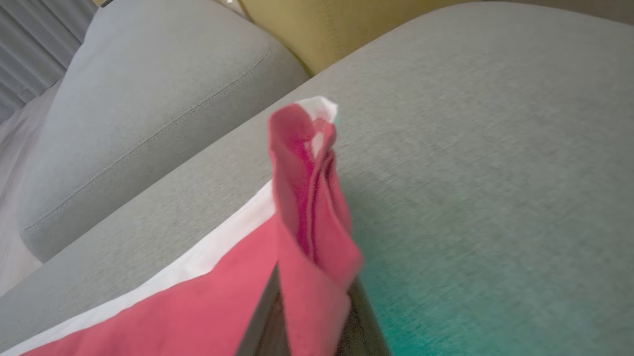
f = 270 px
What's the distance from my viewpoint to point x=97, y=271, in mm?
200 millimetres
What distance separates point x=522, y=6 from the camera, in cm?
25.4 centimetres
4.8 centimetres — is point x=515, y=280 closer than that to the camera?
no
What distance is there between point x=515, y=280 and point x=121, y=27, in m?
1.091 metres
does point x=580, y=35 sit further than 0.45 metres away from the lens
no
